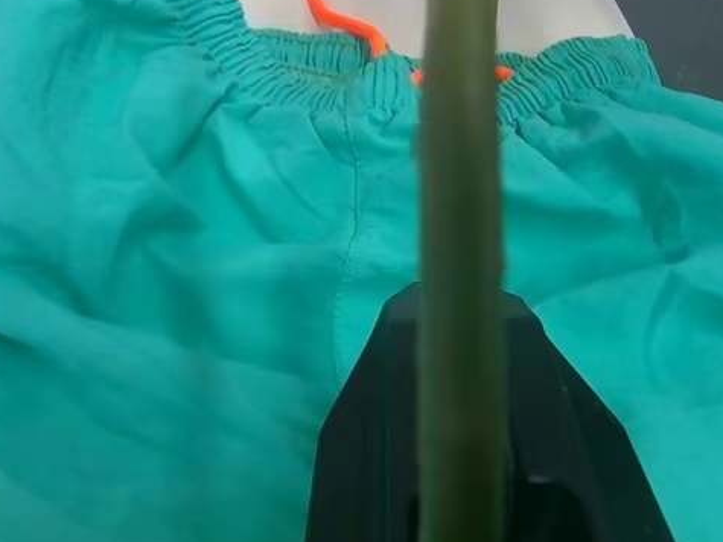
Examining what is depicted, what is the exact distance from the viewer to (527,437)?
64 millimetres

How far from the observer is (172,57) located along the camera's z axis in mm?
173

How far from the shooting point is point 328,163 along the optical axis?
177 mm

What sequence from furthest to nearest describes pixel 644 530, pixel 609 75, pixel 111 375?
pixel 609 75 → pixel 111 375 → pixel 644 530

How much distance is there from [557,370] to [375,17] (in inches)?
8.53

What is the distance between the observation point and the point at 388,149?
0.580ft

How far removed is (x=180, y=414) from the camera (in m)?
0.14

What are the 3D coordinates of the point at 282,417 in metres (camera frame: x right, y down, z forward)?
(-0.018, 0.034, 0.142)

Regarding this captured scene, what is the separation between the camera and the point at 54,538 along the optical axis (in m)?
0.13

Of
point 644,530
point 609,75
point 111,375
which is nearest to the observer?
point 644,530

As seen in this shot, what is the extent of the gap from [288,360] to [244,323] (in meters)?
0.01

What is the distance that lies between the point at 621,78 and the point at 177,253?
16.3 centimetres

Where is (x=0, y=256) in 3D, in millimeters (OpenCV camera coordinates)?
(-83, -3, 143)

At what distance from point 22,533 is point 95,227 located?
0.220 ft

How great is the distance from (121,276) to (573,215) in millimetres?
130

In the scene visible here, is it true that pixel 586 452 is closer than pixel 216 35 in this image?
Yes

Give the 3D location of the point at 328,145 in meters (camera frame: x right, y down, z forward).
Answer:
(-0.010, -0.037, 0.178)

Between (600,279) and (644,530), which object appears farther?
(600,279)

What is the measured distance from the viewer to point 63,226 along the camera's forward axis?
0.14 metres

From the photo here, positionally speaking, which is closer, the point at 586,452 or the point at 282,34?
the point at 586,452

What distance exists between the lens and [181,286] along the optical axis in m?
0.16

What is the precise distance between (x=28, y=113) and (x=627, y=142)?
164mm

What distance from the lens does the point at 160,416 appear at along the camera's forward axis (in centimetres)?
13.8
